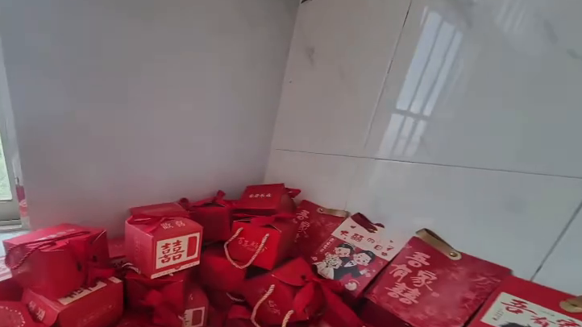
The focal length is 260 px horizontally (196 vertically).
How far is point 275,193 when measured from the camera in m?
0.533

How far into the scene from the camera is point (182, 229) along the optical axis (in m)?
0.350

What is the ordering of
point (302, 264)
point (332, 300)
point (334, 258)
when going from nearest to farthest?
point (332, 300) → point (302, 264) → point (334, 258)

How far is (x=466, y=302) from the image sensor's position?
0.367 m

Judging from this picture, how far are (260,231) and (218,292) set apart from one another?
7.48 inches

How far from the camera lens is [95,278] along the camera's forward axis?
277 mm

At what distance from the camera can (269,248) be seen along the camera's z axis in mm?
412

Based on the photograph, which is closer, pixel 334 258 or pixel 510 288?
pixel 510 288

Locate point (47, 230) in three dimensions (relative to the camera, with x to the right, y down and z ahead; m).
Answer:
(-0.346, 0.124, 0.281)

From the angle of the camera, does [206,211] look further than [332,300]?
Yes

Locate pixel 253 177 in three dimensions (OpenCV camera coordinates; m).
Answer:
(-0.097, 0.048, 0.668)

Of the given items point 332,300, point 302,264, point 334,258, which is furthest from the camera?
point 334,258

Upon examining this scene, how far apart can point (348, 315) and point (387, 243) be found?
0.553 ft

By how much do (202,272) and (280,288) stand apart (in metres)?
0.191

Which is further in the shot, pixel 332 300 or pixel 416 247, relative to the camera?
pixel 416 247

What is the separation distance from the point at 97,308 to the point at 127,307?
2.57 inches

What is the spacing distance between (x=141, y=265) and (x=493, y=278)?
0.479 m

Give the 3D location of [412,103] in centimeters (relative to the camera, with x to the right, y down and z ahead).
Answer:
(50.8, -33.2, 138.3)

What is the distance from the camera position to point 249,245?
16.65 inches

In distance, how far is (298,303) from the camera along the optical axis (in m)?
0.341

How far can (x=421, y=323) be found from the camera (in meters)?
0.368

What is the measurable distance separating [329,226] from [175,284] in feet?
1.070

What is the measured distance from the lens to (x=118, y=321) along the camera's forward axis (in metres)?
0.302
